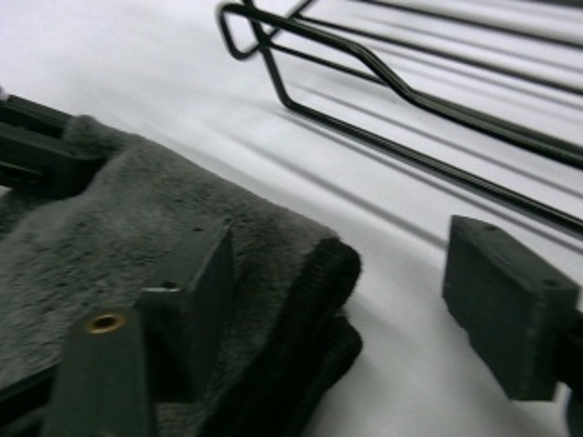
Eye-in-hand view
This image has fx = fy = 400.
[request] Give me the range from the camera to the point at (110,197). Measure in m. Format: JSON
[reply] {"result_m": 0.140}
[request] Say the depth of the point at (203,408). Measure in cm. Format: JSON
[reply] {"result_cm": 8.1}
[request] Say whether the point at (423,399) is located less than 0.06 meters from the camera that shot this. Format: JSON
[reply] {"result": false}
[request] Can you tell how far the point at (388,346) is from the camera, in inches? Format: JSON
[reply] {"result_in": 4.4}
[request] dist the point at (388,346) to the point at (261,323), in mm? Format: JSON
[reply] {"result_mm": 46}
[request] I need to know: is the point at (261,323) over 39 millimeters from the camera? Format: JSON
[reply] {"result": true}
